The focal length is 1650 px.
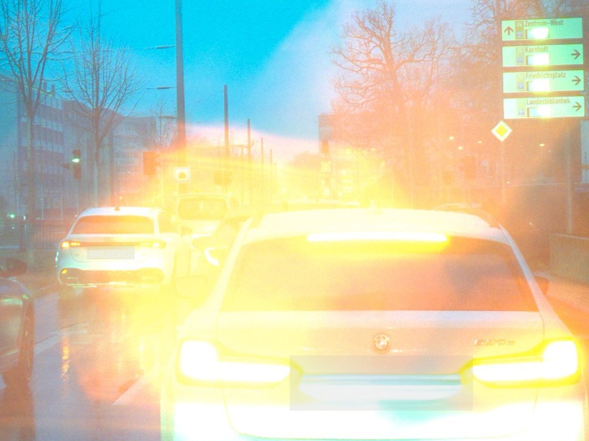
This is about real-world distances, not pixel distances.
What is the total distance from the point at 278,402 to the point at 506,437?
2.90ft

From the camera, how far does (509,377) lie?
6323 mm

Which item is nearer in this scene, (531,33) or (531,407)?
(531,407)

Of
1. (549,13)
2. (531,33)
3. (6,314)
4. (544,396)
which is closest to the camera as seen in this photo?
(544,396)

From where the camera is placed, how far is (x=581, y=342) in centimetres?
648

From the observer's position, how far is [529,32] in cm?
3570

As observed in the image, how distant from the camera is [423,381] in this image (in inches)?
250

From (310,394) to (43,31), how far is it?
94.8 ft

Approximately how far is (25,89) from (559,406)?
94.9 ft

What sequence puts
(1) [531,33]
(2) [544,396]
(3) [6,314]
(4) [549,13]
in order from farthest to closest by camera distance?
(4) [549,13] > (1) [531,33] > (3) [6,314] > (2) [544,396]

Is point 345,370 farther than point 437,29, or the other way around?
point 437,29

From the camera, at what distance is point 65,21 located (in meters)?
34.2

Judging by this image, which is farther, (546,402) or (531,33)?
(531,33)

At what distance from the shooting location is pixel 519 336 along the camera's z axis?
634cm

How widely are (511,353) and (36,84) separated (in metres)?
28.9

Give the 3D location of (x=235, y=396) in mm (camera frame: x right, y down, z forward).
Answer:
(-227, 677, 6376)

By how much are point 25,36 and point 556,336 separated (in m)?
28.5

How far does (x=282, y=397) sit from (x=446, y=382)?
2.09 feet

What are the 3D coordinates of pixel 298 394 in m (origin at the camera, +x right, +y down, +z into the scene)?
(0.01, 0.67, 6.36)

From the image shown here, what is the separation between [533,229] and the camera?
6.36 metres

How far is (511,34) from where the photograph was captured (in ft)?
142

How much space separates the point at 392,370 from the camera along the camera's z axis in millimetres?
6352

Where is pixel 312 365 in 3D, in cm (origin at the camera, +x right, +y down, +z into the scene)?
(7, 55, 633)
